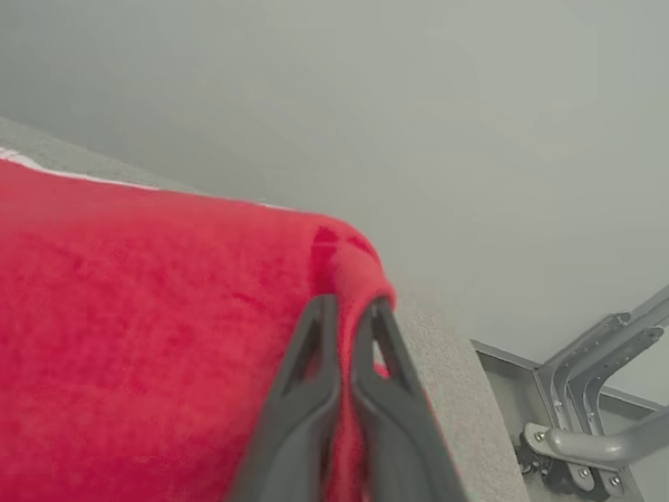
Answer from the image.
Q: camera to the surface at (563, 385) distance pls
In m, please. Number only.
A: 0.71
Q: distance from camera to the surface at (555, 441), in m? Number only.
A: 0.60
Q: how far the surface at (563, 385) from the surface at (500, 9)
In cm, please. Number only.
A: 47
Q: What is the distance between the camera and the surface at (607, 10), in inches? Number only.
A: 19
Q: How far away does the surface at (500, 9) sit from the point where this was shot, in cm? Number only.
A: 49
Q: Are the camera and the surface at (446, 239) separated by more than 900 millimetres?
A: no
